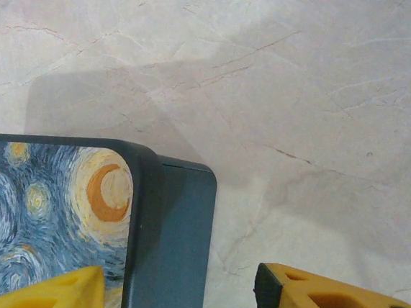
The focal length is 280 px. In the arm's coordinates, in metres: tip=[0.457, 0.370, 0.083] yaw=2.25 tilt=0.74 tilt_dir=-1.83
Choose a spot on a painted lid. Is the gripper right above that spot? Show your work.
Painted lid: pixel (22, 208)
Where the gripper would land: (238, 252)
Error right in the picture ≈ -0.064 m
Error up in the picture ≈ 0.024 m
Picture right, in the arm's axes = (cos(yaw), sin(yaw)) = (cos(2.25), sin(2.25)) = (-0.628, 0.778)
Picture up, in the arm's axes = (-sin(yaw), cos(yaw)) = (-0.778, -0.628)
Move = error right × picture right + error up × picture up = -0.064 × (-0.628, 0.778) + 0.024 × (-0.778, -0.628) = (0.022, -0.065) m
Goal = tip + move = (0.457, 0.370) + (0.022, -0.065) = (0.479, 0.305) m
Length of the move = √(0.022² + (-0.065)²) = 0.069 m
Lined up (within 0.02 m)? 0.069 ≥ 0.02, so no
